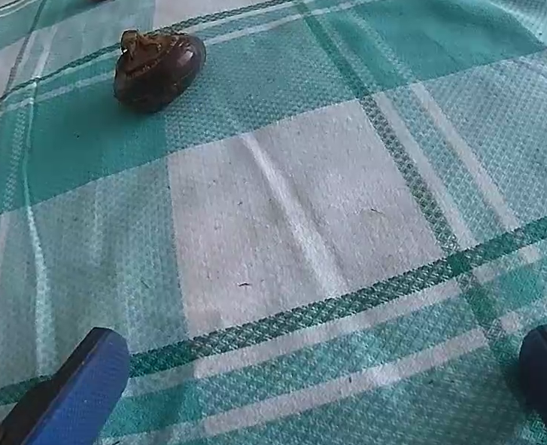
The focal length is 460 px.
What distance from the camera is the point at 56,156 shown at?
0.186 meters

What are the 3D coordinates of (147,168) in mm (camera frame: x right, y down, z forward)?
(-48, -20, 170)

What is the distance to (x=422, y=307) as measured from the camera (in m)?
0.119

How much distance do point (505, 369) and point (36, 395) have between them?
11.0cm

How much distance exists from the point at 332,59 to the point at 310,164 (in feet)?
0.206

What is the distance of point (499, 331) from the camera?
4.32 inches

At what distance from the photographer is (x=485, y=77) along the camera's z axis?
16.8 centimetres

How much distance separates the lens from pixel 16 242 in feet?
0.527

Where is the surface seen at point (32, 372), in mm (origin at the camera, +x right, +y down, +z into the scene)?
(-76, 47, 127)

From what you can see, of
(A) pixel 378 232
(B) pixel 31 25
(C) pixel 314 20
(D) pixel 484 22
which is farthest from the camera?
(B) pixel 31 25

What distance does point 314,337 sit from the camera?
0.120 metres

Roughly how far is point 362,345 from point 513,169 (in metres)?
0.079

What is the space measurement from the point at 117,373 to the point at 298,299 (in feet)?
0.175

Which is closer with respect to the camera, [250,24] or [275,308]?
[275,308]

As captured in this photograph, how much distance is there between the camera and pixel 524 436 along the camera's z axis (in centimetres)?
9.2

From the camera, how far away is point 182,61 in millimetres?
176

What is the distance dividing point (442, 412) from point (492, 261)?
0.046 meters

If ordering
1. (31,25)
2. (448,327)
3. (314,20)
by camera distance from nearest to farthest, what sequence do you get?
1. (448,327)
2. (314,20)
3. (31,25)

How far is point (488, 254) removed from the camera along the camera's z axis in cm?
12.3

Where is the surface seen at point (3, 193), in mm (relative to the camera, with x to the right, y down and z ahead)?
(-119, -11, 179)

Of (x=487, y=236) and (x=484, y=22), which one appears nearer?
(x=487, y=236)

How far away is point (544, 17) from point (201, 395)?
22.6cm

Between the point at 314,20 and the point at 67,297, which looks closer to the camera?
the point at 67,297
